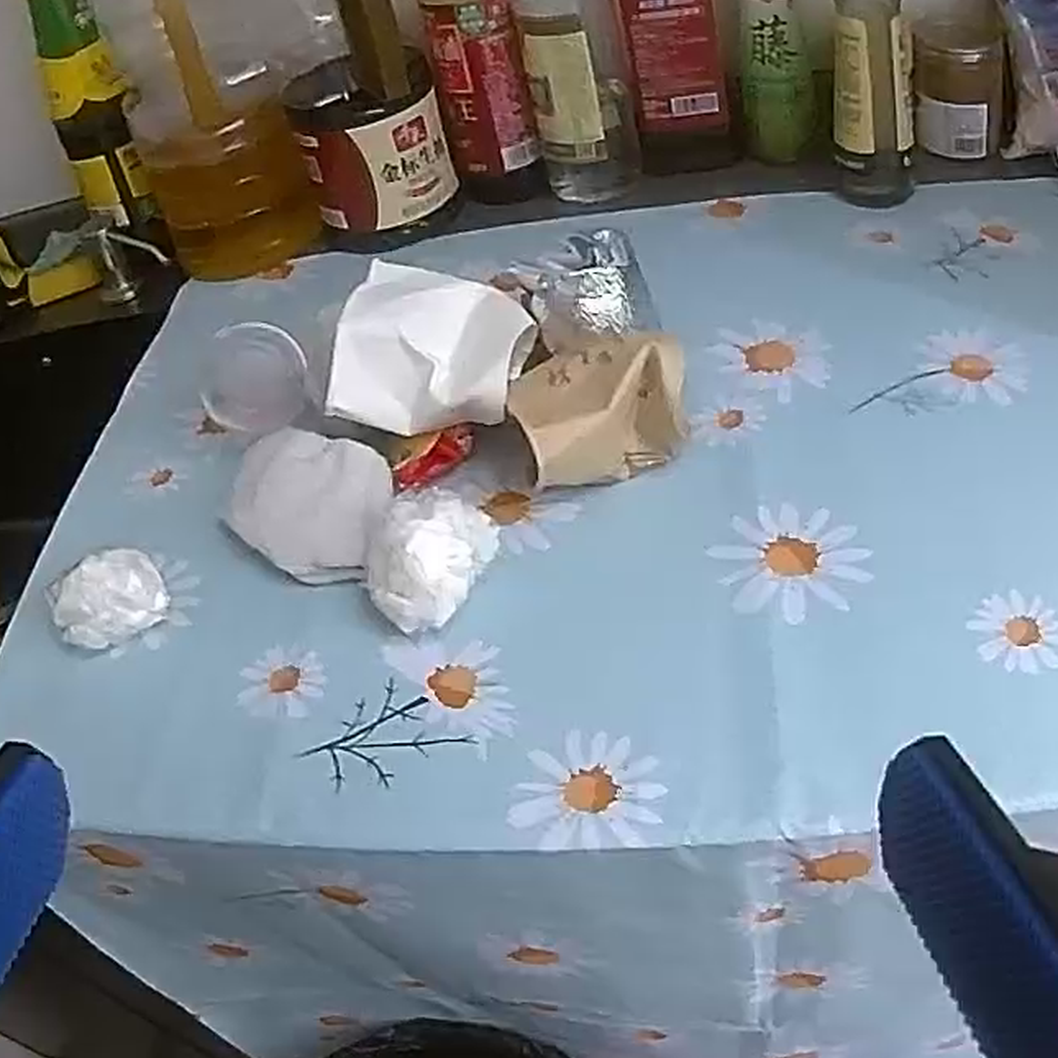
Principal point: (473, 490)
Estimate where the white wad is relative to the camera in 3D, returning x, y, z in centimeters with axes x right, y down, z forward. (-6.8, 0.8, 45.3)
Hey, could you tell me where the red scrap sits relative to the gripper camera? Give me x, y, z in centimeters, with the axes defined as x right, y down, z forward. (-1.3, -1.1, 48.3)
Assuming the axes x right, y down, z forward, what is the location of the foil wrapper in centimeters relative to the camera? (5.9, -9.0, 45.7)
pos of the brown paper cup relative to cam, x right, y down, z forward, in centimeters (5.7, -2.7, 41.6)
